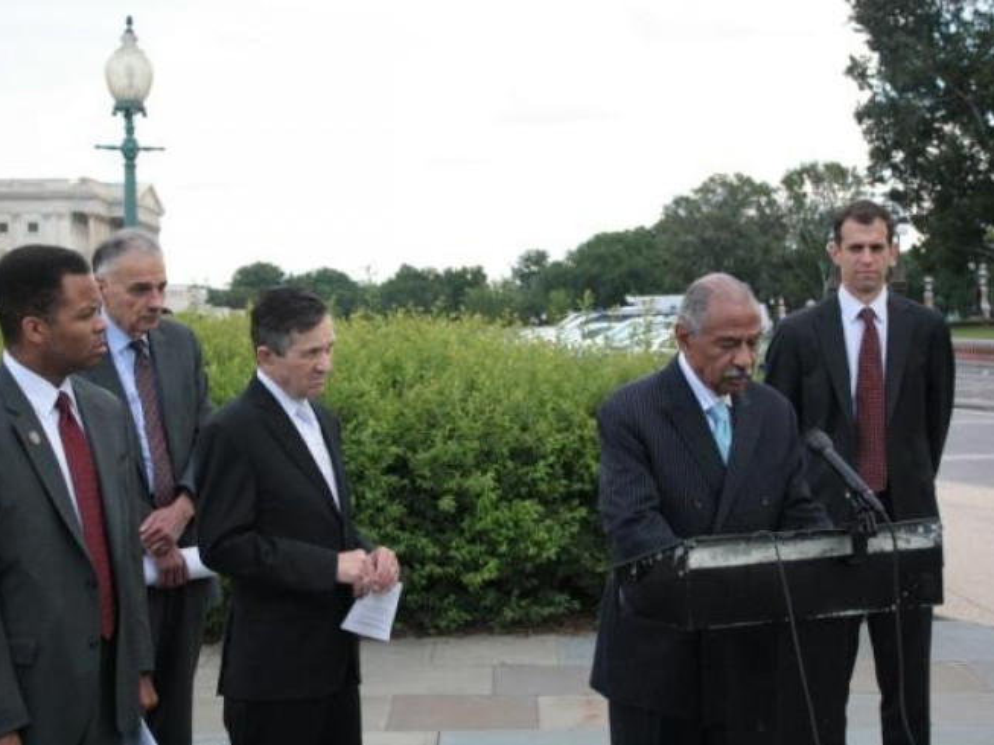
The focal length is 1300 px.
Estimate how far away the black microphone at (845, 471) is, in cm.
321.3
